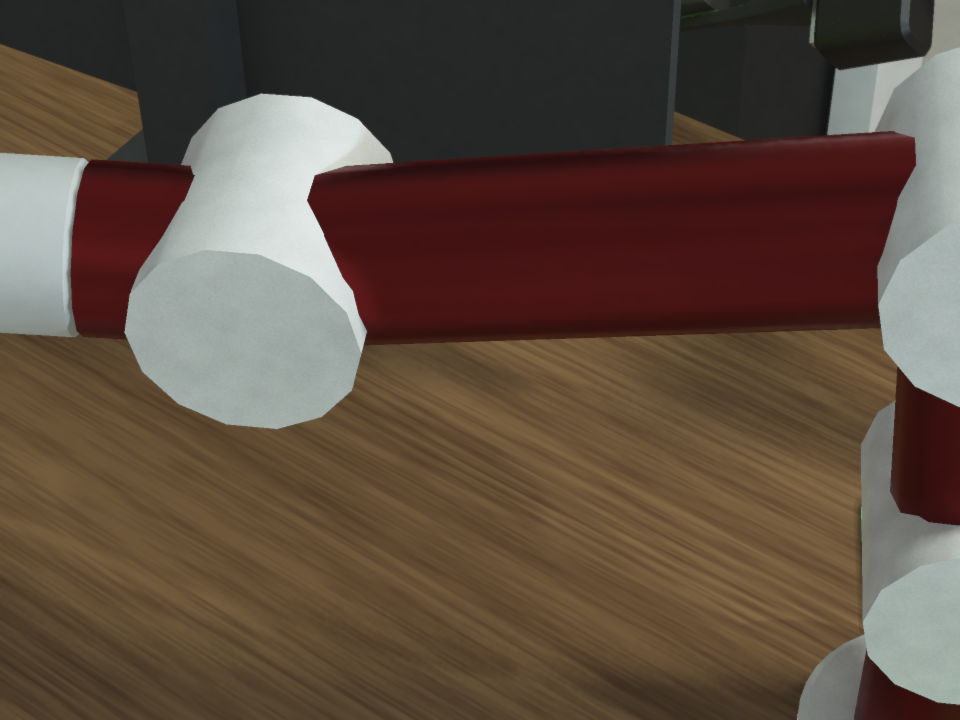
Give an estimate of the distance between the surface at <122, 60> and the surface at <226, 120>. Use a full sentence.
Taking depth into account, the surface at <122, 60> and the surface at <226, 120> are 36.7 cm apart.

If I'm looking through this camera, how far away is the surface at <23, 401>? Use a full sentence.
Measured from the camera, the surface at <23, 401> is 108.6 cm away.

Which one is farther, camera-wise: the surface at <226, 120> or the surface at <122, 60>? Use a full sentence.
Of the surface at <226, 120> and the surface at <122, 60>, the camera is farther from the surface at <122, 60>.

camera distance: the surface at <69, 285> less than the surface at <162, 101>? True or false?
true

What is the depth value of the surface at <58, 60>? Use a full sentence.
The estimated depth of the surface at <58, 60> from the camera is 115.2 cm.

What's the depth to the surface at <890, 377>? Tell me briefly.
The surface at <890, 377> sits 109.1 cm from the camera.

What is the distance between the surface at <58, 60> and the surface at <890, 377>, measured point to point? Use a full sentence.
The 3D distance between the surface at <58, 60> and the surface at <890, 377> comes to 50.3 cm.

